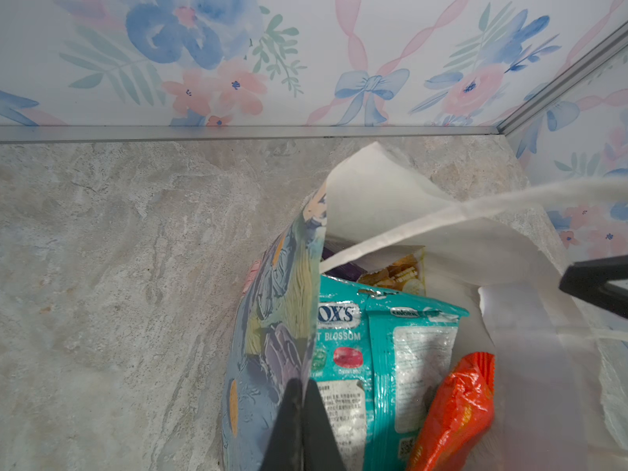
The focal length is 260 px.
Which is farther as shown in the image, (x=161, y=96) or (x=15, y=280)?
(x=161, y=96)

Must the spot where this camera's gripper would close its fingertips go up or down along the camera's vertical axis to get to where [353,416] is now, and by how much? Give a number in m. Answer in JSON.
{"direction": "down", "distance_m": 0.044}

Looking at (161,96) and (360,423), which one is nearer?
(360,423)

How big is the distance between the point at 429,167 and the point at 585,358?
45.8 cm

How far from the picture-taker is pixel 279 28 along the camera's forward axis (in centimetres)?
34.2

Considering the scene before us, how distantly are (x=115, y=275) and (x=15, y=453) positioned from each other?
0.16 m

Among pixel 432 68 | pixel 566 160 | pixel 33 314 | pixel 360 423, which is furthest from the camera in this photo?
pixel 566 160

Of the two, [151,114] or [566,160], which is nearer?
[151,114]

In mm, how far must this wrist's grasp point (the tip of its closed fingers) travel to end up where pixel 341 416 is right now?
72

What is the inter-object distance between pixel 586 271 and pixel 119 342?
0.39 m

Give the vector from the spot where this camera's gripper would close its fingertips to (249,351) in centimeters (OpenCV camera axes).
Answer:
(-3.2, 0.7, 5.0)

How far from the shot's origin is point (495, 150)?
26.85 inches

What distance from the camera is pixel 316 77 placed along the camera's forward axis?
42.6cm

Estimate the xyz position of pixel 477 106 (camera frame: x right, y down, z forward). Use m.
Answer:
(0.388, -0.286, 0.649)

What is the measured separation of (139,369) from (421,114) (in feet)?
2.17

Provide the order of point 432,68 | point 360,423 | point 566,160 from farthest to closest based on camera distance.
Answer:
point 566,160, point 432,68, point 360,423

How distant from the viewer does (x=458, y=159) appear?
61.4cm

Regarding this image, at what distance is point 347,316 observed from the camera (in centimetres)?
16.3

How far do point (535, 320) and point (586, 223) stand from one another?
69.1cm

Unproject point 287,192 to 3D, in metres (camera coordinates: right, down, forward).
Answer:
(-0.044, -0.063, 0.421)

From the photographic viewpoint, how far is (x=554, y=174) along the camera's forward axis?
2.269ft

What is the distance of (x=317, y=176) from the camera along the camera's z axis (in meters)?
0.45

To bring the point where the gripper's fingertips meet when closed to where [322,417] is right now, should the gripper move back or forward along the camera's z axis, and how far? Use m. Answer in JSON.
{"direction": "back", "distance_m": 0.020}

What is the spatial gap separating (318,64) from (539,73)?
538 millimetres

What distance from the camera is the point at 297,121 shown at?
19.49 inches

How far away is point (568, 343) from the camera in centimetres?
17.2

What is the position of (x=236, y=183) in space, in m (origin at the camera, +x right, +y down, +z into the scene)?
(-0.119, -0.072, 0.395)
